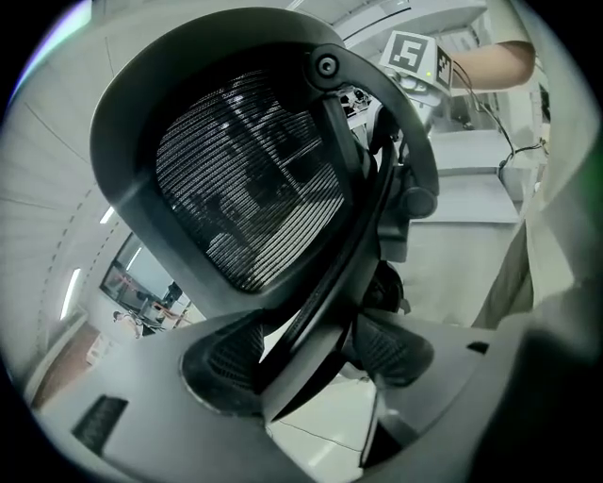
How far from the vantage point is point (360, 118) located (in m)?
0.715
